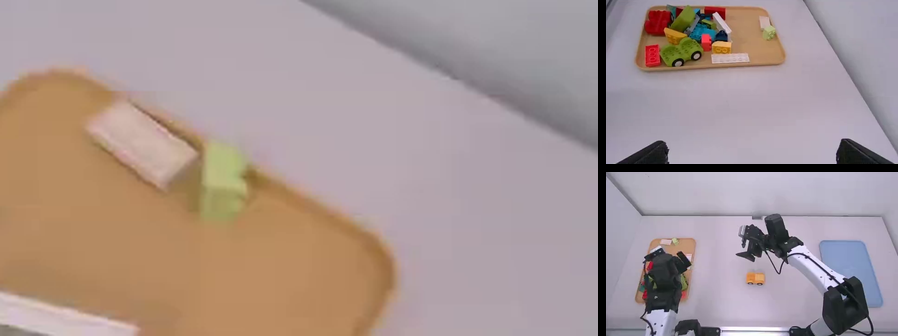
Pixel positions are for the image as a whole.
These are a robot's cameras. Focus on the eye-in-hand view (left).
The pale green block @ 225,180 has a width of 2.6 centimeters.
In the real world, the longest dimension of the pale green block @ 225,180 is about 4.4 centimeters.
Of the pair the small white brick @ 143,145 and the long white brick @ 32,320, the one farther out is the small white brick.
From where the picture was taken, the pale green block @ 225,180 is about 41.0 centimeters away.
